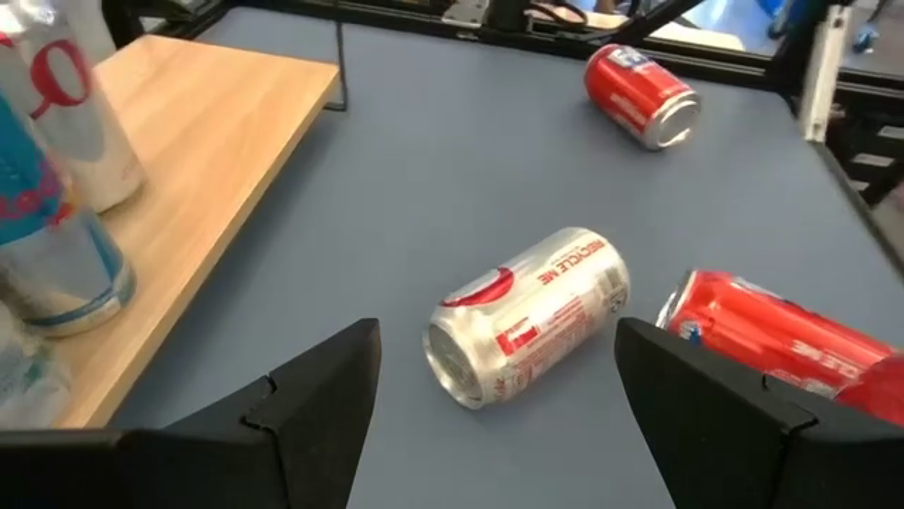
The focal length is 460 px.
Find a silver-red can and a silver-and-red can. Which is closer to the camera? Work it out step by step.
Silver-red can: pixel (510, 324), depth ≈ 23.2 cm
Silver-and-red can: pixel (639, 92), depth ≈ 44.2 cm
Depths: 23.2 < 44.2
Closer: silver-red can
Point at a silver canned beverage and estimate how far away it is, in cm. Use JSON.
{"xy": [67, 277], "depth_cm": 19.8}
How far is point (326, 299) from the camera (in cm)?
30.3
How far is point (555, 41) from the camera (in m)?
0.584
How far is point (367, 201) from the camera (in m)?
0.372
